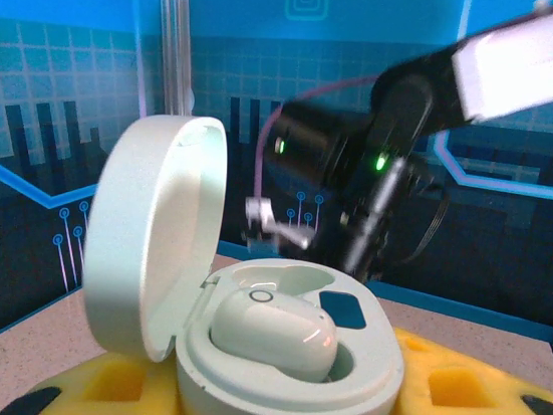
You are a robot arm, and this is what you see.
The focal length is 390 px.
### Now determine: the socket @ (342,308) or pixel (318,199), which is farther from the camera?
pixel (318,199)

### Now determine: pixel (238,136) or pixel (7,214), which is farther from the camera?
pixel (238,136)

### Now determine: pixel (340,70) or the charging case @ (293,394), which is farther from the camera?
pixel (340,70)

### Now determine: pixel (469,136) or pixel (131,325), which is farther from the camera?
pixel (469,136)

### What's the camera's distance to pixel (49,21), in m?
0.545

